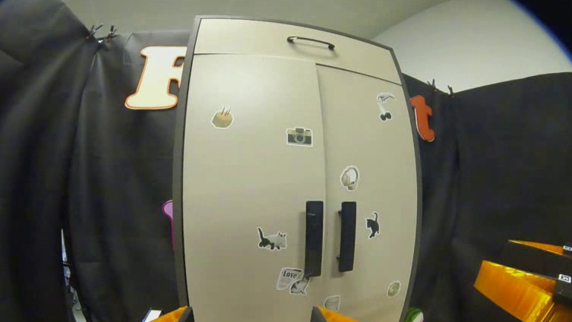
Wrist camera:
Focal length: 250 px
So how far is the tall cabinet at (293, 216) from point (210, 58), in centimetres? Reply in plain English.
Point (210, 58) lies at a distance from the tall cabinet at (293, 216) of about 36.8 centimetres.
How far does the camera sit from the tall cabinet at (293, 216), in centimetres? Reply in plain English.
The camera sees the tall cabinet at (293, 216) at a depth of 38.8 centimetres.
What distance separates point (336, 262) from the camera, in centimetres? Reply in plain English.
The camera sees point (336, 262) at a depth of 39.6 centimetres.
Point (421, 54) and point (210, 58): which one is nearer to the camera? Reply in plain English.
In this photo, of point (421, 54) and point (210, 58), the one closer to the camera is point (210, 58).
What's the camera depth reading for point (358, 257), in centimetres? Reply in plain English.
From where the picture was taken, point (358, 257) is about 41.0 centimetres away.
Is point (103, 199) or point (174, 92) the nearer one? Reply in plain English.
In this photo, of point (103, 199) and point (174, 92), the one closer to the camera is point (103, 199).
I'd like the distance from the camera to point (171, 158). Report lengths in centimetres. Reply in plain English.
Point (171, 158) is at a depth of 68.8 centimetres.
